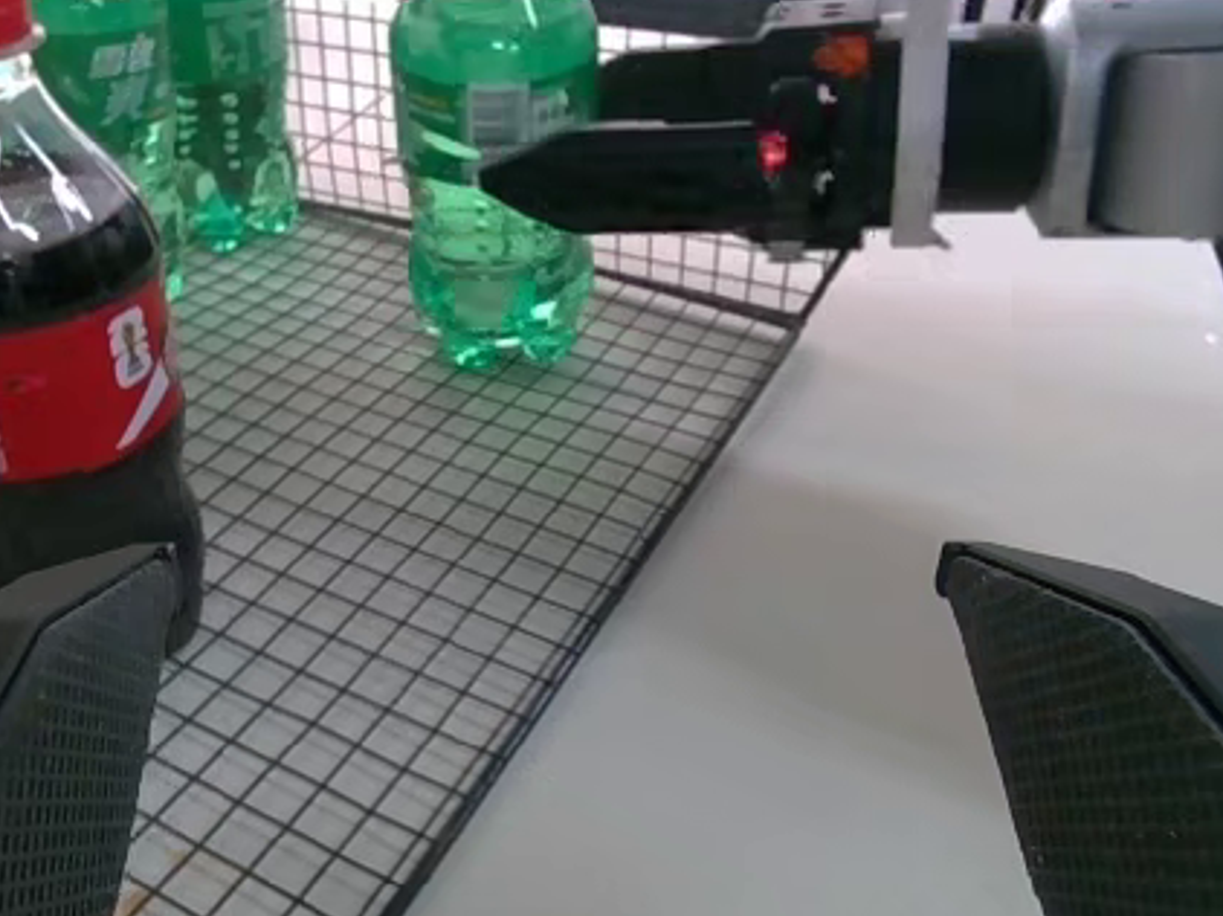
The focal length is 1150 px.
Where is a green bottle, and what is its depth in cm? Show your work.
Position in the image: (497, 24)
Edge pixels: (395, 89), (595, 89)
Span in the image = 595 - 395 = 200 px
True span ≈ 5.8 cm
Depth = focal length × true span / span in the image = 1150 × 5.8 / 200 = 33.4 cm
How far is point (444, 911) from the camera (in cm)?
22.3
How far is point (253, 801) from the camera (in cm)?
24.4
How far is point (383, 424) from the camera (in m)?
0.360
